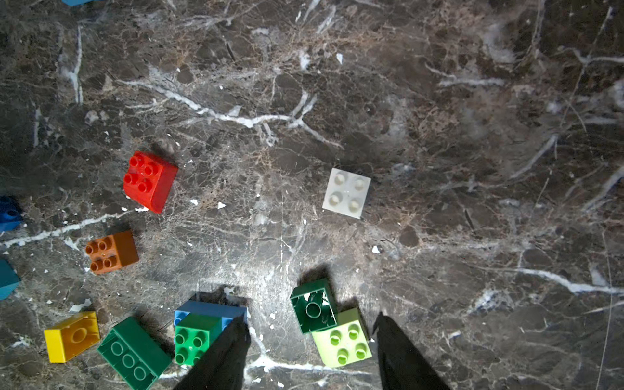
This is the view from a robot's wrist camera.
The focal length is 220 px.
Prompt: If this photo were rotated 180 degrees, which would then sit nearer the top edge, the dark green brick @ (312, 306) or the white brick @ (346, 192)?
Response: The dark green brick

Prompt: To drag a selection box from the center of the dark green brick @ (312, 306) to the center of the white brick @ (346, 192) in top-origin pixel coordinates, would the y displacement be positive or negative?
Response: Negative

